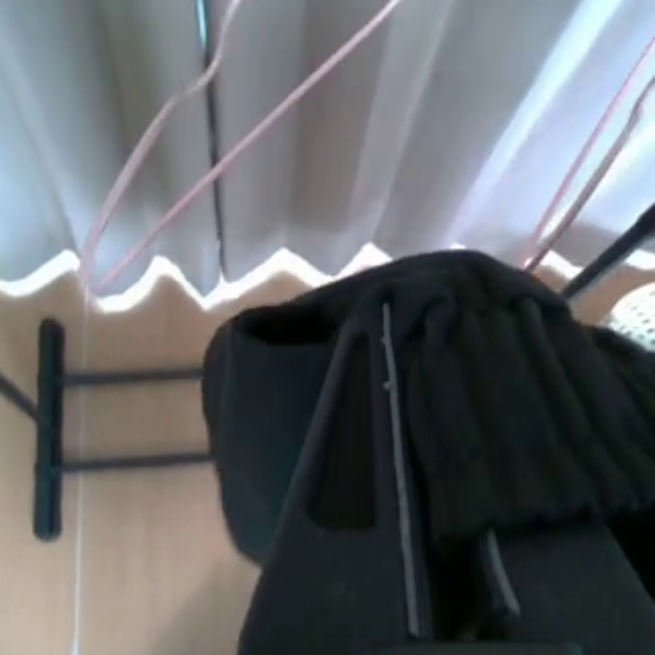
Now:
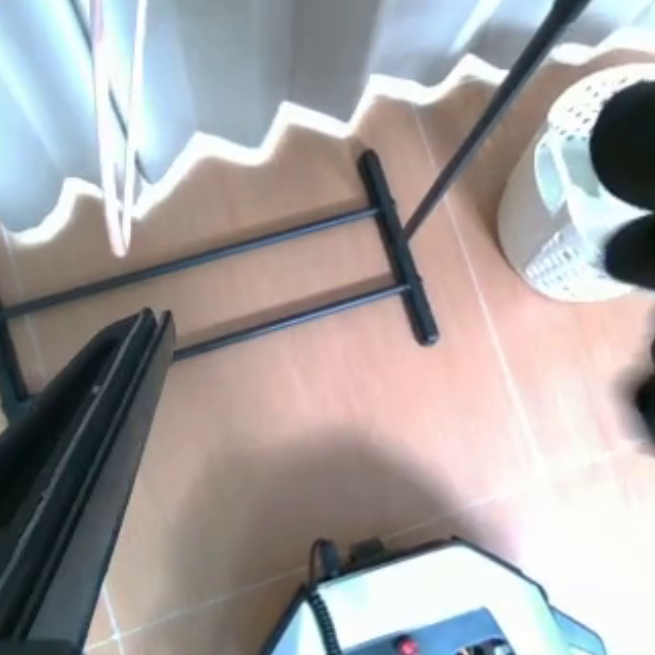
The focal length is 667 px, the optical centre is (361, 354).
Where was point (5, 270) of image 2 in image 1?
[76, 338]
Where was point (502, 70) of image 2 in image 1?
[577, 266]
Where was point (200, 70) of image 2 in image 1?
[303, 205]
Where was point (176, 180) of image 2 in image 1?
[250, 285]
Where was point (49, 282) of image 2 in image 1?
[114, 360]
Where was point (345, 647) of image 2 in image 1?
out of view
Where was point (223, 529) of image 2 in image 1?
[211, 643]
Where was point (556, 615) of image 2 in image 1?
out of view
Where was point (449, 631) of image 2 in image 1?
out of view
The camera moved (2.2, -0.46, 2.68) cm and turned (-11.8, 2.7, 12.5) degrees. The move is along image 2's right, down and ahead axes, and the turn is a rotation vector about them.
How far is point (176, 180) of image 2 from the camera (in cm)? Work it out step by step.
In image 1: (250, 285)
Lens distortion: small
Corrected for the turn = (250, 285) rotated by (11.8, -2.7, -12.5) degrees = (184, 172)
Parallax in x = 184 - 176 = 8 px, too small to triangulate
Depth ≈ 128.3 cm
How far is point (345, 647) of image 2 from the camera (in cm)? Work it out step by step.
In image 1: out of view, so can't triangulate
Depth ≈ 94.1 cm
